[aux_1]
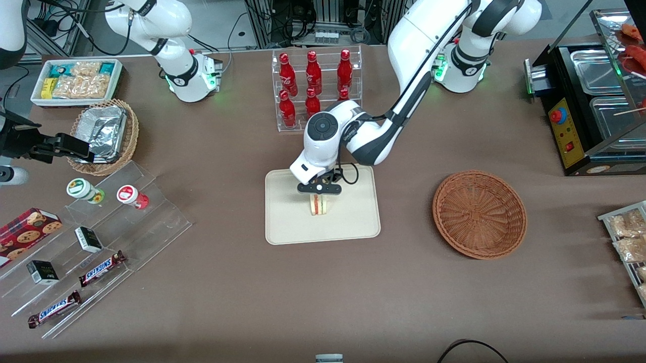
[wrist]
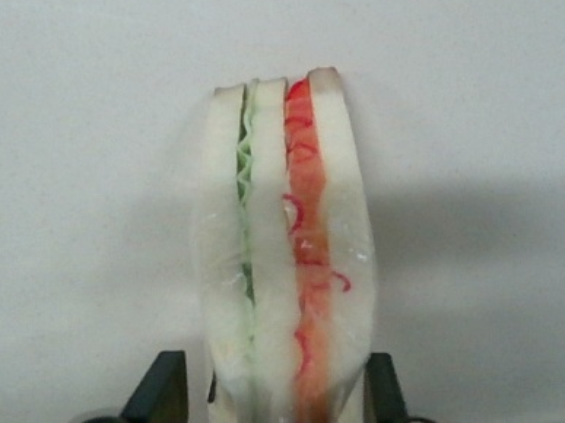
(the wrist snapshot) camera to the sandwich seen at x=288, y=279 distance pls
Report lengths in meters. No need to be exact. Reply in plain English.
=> Roughly 0.16m.
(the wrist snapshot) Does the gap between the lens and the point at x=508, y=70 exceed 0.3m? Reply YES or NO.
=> NO.
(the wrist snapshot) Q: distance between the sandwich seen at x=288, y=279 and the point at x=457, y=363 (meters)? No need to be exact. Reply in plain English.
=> That's roughly 0.11m.
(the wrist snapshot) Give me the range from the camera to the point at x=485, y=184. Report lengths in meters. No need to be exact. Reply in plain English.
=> 0.22m, roughly.
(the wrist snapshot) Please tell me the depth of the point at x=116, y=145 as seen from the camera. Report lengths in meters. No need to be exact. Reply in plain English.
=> I'd estimate 0.21m.
